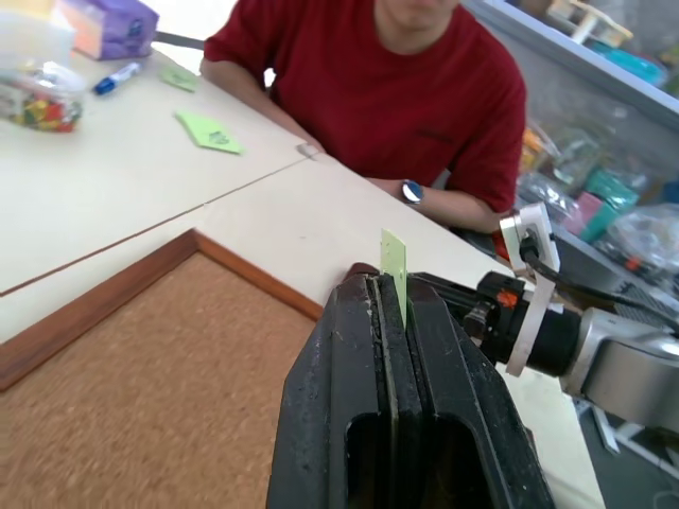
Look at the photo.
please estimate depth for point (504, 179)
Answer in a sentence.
From the lens, point (504, 179) is about 81.9 cm away.
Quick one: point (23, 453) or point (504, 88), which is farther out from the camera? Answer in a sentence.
Of point (504, 88) and point (23, 453), the one sitting further away is point (504, 88).
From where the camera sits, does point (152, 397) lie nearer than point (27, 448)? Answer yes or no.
no
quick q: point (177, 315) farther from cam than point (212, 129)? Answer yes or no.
no
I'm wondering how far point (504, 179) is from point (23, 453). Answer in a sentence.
From point (23, 453) to point (504, 179) it is 83.1 cm.
